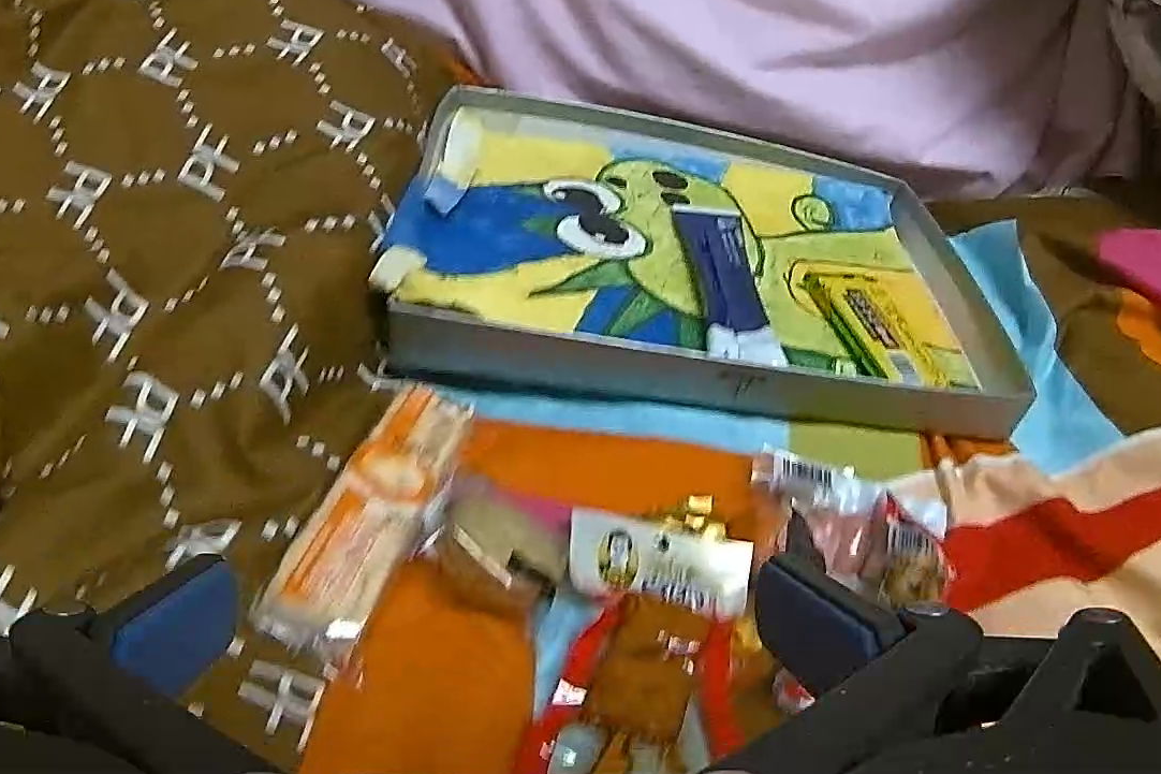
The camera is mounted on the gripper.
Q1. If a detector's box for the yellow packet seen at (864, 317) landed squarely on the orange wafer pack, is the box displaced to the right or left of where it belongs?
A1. Left

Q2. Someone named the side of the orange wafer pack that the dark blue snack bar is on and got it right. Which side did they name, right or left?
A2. Right

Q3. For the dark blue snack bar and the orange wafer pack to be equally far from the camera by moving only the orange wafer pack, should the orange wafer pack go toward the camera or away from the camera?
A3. Away from the camera

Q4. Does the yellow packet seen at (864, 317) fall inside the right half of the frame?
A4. Yes

